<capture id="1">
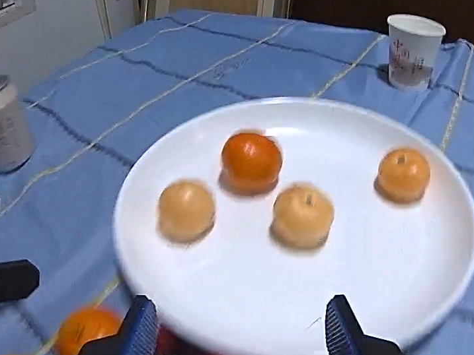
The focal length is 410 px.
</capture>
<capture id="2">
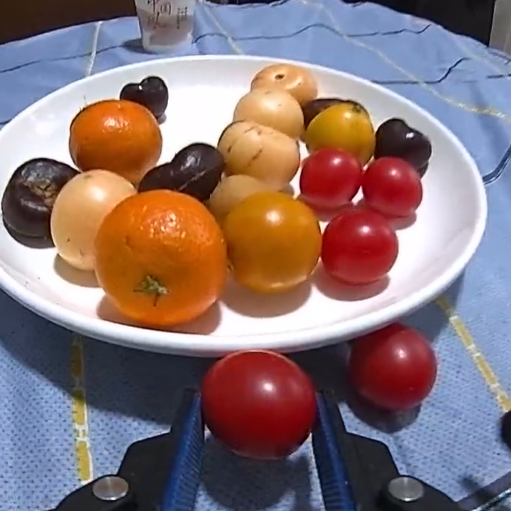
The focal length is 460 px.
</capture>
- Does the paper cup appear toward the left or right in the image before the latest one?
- Right
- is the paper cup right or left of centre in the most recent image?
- Left
